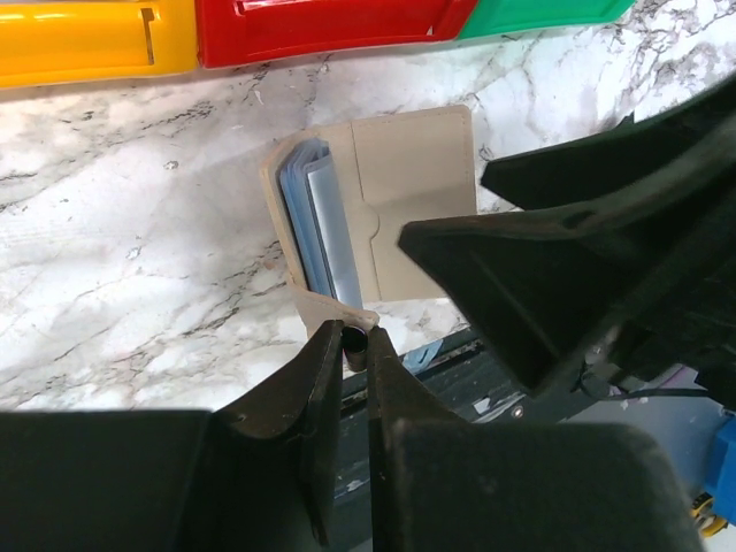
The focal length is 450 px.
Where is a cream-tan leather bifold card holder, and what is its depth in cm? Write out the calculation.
Position in the image: (403, 166)
Edges: (361, 119), (390, 300)
Apparent size = √((390 − 361)² + (300 − 119)²) = 183 px
Physical size ≈ 9.9 cm
Distance from the camera = focal length × physical size / apparent size = 450 × 9.9 / 183 = 24.3 cm
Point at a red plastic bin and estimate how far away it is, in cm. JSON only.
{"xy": [242, 31], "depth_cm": 15.8}
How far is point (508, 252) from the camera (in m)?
0.147
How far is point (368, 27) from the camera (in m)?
0.187
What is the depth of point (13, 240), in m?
0.182
